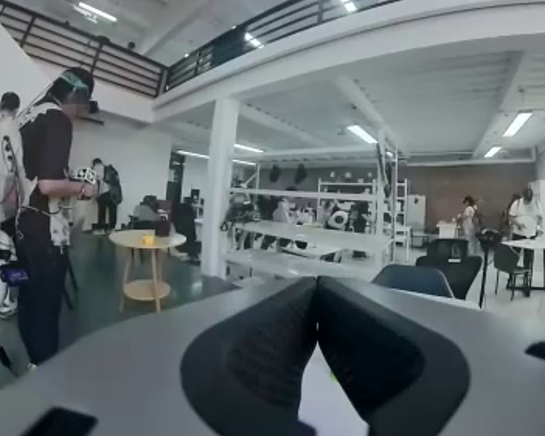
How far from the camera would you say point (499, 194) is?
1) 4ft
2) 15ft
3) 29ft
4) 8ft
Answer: 2) 15ft
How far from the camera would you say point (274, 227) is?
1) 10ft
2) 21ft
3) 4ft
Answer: 1) 10ft
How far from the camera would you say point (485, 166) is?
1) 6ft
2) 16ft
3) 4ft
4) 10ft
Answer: 2) 16ft
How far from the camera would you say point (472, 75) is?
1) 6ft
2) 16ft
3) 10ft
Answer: 1) 6ft
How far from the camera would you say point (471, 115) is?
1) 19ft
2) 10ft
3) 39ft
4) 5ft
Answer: 2) 10ft
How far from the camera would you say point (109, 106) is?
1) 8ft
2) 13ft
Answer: 2) 13ft
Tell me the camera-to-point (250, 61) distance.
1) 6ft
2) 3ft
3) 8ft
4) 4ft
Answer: 3) 8ft
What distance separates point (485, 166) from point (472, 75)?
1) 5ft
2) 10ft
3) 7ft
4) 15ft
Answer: 4) 15ft
